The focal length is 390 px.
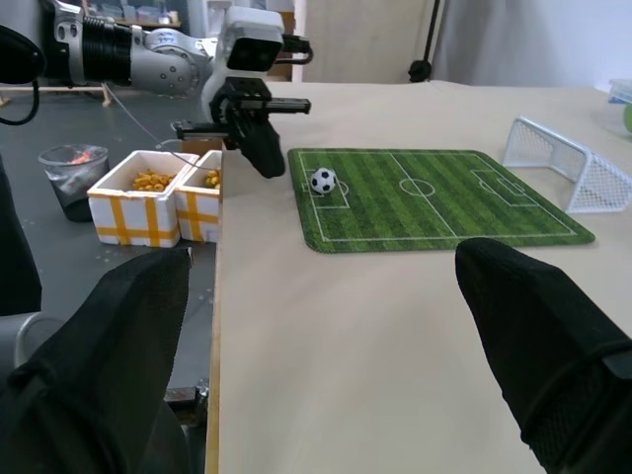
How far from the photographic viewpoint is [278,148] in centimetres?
34.5

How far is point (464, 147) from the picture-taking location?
0.48 metres

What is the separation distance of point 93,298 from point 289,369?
0.450 ft

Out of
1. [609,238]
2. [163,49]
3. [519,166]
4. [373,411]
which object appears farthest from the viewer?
[519,166]

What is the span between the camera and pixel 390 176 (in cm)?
39.3

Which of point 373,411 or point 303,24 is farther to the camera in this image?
point 303,24

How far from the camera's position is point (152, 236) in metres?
1.51

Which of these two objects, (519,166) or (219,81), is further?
(519,166)

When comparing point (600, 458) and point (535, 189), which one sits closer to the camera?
point (600, 458)

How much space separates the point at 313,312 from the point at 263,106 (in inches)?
8.49

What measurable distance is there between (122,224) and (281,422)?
1.49m

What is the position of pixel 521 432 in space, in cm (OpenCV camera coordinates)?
(4.1, 3.8, 7.4)

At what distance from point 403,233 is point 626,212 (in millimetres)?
228

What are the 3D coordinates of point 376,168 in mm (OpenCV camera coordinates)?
(69, -70, 406)

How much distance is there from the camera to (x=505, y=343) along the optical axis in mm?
80

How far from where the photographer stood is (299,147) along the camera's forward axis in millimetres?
442

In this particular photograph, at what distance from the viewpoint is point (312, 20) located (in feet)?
3.62

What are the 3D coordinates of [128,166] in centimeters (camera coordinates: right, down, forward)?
(-76.4, -29.0, 162.6)

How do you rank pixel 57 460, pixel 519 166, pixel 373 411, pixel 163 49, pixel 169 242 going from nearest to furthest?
1. pixel 57 460
2. pixel 373 411
3. pixel 163 49
4. pixel 519 166
5. pixel 169 242

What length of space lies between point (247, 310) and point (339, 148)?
0.28m

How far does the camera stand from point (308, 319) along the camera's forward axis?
0.22 metres

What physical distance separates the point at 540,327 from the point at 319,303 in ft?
0.56

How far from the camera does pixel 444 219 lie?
0.32 meters
